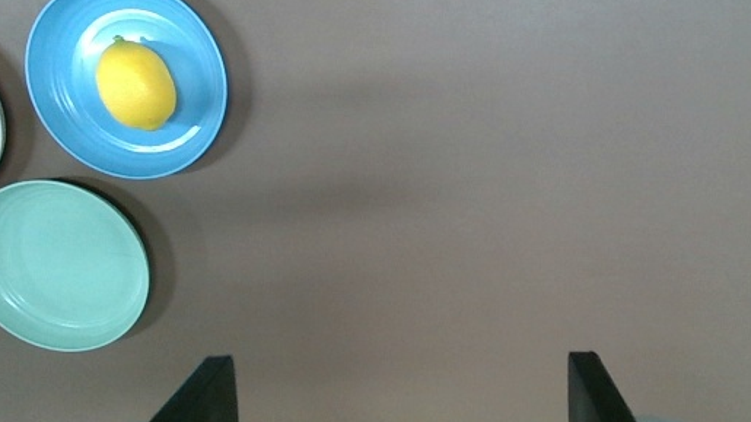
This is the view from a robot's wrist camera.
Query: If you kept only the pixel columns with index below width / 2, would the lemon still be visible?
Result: yes
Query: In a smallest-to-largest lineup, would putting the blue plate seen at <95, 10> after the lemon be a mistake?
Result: no
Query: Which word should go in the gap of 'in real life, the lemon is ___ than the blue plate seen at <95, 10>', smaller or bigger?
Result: smaller
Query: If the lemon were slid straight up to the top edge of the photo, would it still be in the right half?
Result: no
